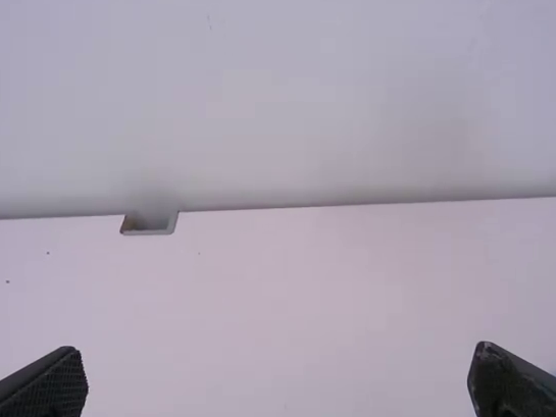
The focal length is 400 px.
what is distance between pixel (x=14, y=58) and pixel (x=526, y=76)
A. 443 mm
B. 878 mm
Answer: A
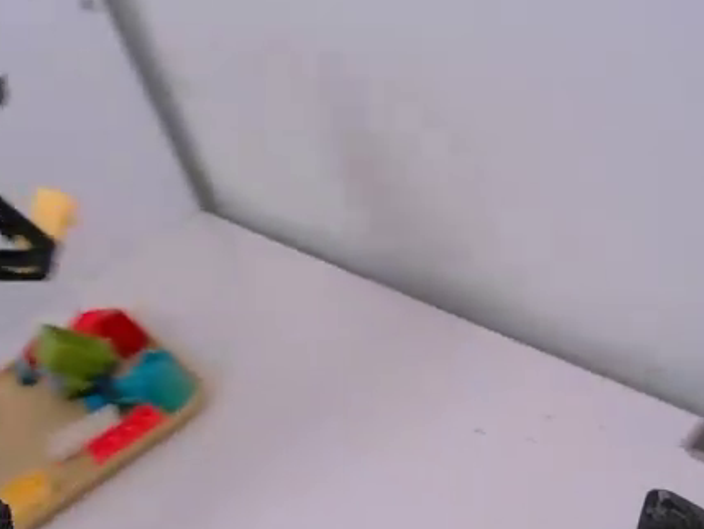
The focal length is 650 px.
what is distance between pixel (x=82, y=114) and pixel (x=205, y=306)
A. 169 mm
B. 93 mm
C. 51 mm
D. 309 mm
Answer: D
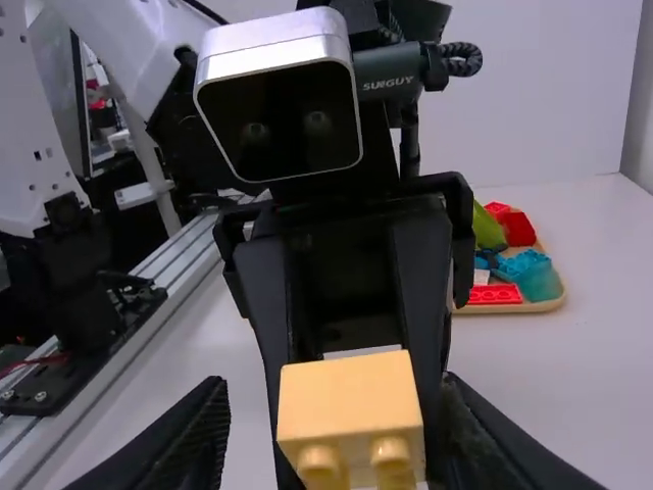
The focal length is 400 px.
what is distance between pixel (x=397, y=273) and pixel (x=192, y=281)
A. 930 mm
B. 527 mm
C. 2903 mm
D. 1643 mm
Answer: B
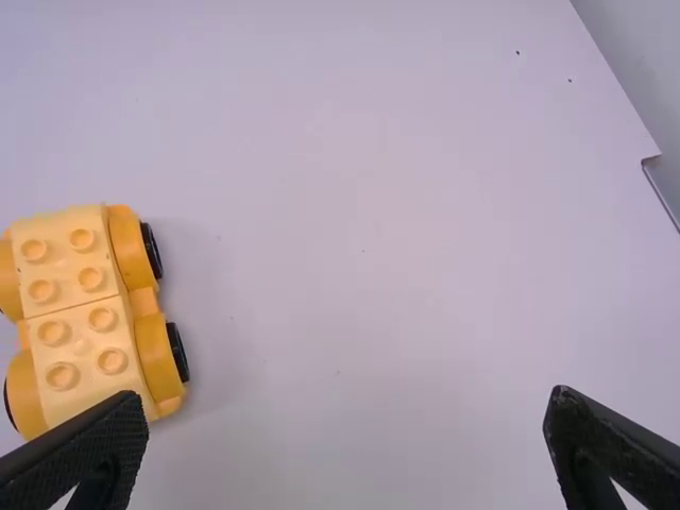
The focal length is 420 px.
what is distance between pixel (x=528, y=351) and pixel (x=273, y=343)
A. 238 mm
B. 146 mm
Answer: B
